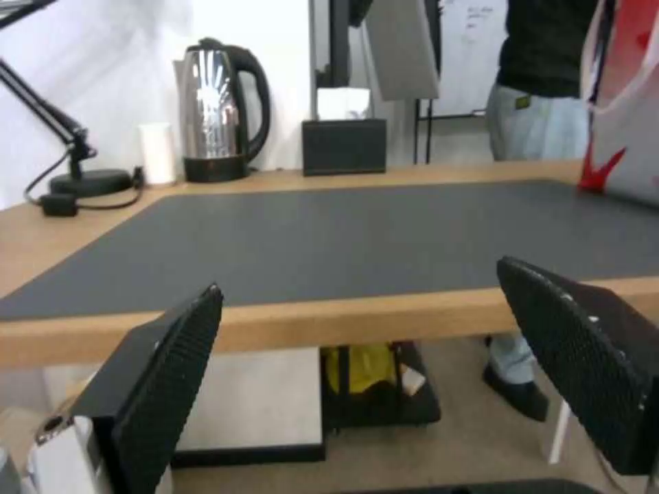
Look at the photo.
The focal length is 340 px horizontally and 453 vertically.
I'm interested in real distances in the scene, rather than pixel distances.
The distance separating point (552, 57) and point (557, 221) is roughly 38.3 inches.
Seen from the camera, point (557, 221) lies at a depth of 17.7 inches.
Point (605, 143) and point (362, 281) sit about 19.1 inches from each other.
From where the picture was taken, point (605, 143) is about 20.7 inches away.
